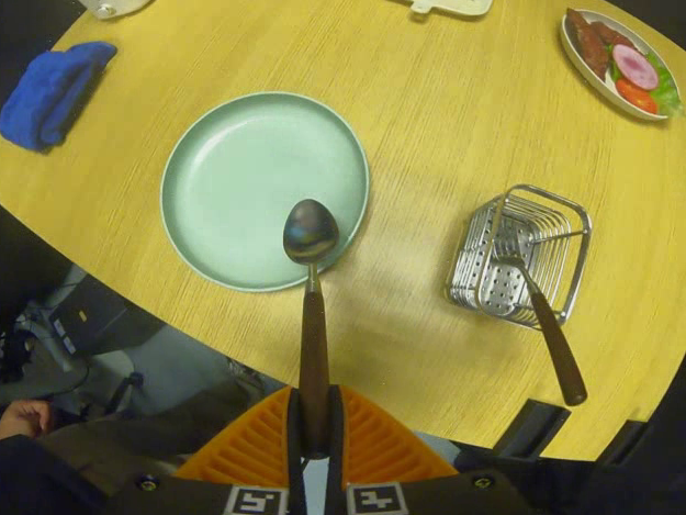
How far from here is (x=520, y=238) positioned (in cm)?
30.9

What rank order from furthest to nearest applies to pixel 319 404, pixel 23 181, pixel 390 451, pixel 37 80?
pixel 23 181, pixel 37 80, pixel 319 404, pixel 390 451

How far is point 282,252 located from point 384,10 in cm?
37.6

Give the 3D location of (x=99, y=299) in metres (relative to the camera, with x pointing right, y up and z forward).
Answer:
(-0.632, -0.130, 0.781)

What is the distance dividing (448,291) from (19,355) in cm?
170.2

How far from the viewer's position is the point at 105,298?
778 mm

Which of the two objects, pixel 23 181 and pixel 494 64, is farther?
pixel 23 181

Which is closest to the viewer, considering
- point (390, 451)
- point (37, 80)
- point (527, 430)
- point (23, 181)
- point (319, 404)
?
point (390, 451)

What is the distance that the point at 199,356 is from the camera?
110.9 centimetres

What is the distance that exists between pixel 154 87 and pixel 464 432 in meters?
0.58

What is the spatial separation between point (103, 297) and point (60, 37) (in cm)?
73.8

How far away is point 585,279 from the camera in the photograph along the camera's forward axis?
30.4cm

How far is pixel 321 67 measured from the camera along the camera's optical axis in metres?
0.35

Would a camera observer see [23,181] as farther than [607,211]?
Yes

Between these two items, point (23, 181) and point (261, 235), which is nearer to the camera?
point (261, 235)

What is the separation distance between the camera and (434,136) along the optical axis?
1.095 feet

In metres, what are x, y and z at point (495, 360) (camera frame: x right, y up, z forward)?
(0.145, -0.110, 0.305)

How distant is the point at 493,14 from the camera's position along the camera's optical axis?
34.2cm

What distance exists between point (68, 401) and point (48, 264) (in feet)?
2.30

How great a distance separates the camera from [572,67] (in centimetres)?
32.5

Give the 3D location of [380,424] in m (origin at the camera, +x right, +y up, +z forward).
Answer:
(0.013, -0.062, 0.106)

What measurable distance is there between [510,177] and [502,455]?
1.047 feet

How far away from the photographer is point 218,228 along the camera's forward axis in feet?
1.10
